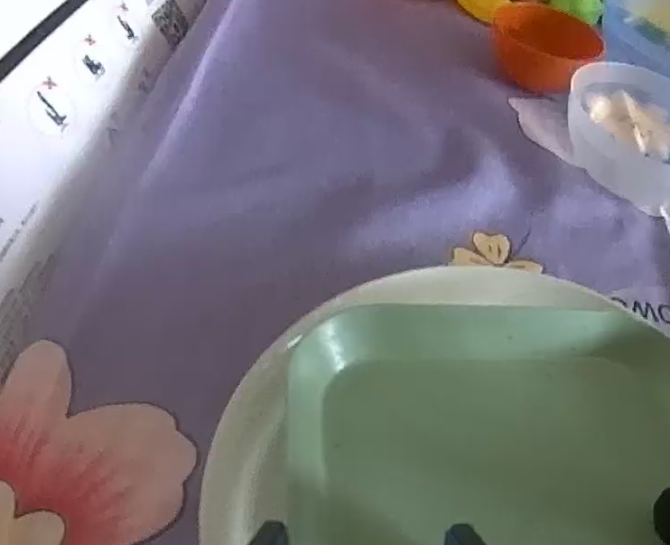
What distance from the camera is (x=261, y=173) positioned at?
0.998 ft

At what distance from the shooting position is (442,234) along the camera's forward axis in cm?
28.5

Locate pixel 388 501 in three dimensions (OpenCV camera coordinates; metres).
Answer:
(0.014, 0.060, 0.171)

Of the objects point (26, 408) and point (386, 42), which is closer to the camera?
point (26, 408)

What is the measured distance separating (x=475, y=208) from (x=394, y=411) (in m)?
0.134

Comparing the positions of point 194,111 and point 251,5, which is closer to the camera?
point 194,111

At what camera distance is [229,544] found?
171 millimetres

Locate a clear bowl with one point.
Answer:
[639,136]

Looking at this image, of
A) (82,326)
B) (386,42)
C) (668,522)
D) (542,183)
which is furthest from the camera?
(386,42)

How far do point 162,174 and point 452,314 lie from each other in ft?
0.528

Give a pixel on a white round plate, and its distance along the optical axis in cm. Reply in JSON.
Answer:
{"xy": [246, 447], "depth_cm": 19.5}

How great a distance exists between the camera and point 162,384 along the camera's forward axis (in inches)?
9.17

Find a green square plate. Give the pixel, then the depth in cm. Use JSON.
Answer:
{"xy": [504, 465], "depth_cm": 18.0}

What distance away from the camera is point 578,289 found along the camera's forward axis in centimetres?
23.2

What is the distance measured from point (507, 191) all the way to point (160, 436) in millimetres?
190

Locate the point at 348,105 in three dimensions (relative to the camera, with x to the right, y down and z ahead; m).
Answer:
(0.007, -0.087, 0.342)

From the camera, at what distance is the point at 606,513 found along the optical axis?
0.169 metres

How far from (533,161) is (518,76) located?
0.214 ft

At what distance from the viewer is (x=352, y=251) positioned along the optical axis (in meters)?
0.274

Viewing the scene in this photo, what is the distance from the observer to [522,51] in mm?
341
